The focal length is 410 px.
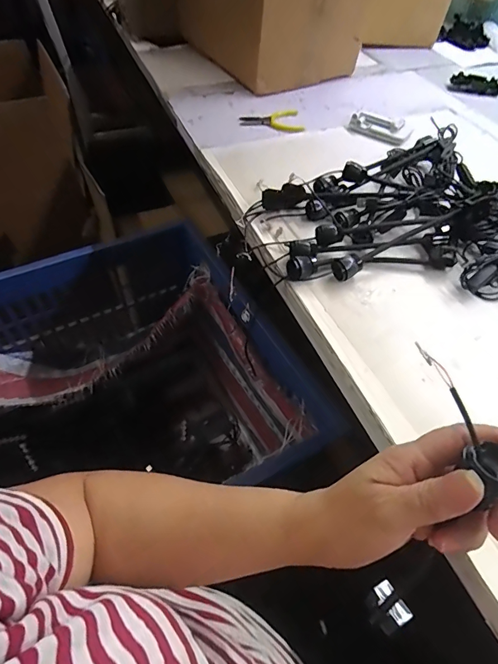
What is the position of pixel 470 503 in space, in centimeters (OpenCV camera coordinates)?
(11.0, 8.5, 20.2)

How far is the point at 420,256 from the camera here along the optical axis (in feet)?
1.78

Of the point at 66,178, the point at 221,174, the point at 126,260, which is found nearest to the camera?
the point at 221,174

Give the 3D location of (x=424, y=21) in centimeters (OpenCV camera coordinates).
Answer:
(43.1, -76.3, 99.8)

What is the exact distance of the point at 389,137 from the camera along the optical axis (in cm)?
74.7

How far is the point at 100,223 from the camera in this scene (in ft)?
3.77

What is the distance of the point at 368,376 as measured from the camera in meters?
0.43

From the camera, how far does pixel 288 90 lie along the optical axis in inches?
33.64

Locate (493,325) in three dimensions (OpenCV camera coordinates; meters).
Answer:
(0.287, -0.008, 0.478)

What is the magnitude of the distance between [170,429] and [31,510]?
896mm

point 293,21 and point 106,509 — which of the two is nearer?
point 106,509

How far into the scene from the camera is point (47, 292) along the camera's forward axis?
0.86m

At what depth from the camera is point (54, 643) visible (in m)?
0.18

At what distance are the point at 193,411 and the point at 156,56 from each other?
925 millimetres

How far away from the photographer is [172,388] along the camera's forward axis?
120.7 centimetres

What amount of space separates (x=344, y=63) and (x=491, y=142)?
1.201ft

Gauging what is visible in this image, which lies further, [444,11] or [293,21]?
[444,11]

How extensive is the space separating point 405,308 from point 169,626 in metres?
0.40

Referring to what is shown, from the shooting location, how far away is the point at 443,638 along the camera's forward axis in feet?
1.48

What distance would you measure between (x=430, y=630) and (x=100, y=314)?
2.935ft

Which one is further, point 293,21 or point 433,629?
point 293,21

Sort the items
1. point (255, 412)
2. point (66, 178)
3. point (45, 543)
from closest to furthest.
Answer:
1. point (45, 543)
2. point (255, 412)
3. point (66, 178)

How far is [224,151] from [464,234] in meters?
0.41
